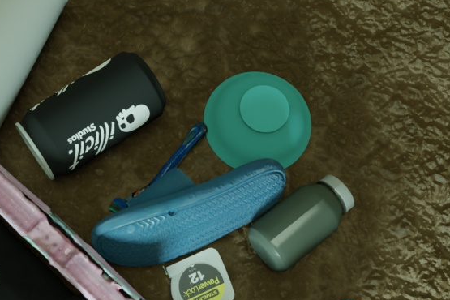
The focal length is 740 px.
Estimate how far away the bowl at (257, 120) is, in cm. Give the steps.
Edge pixels: (203, 119), (311, 120)
Real size across the line of sight ≈ 11.8 cm
Size in pixels = √((311 - 203)² + (120 - 119)²) = 108 px
Depth = focal length · real size / size in pixels = 740 · 11.8 / 108 = 80.9 cm
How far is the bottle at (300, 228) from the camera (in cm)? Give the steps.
Edge pixels: (259, 257), (346, 186)
Real size across the line of sight ≈ 11.8 cm
Size in pixels = √((346 - 259)² + (257 - 186)²) = 112 px
Depth = focal length · real size / size in pixels = 740 · 11.8 / 112 = 78.0 cm
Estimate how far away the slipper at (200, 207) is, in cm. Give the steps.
Edge pixels: (94, 248), (286, 181)
Real size across the line of sight ≈ 21.0 cm
Size in pixels = √((286 - 94)² + (248 - 181)²) = 203 px
Depth = focal length · real size / size in pixels = 740 · 21.0 / 203 = 76.6 cm
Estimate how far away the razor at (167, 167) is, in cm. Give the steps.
Edge pixels: (112, 212), (206, 125)
Real size across the line of sight ≈ 13.8 cm
Size in pixels = √((206 - 112)² + (212 - 125)²) = 128 px
Depth = focal length · real size / size in pixels = 740 · 13.8 / 128 = 79.8 cm
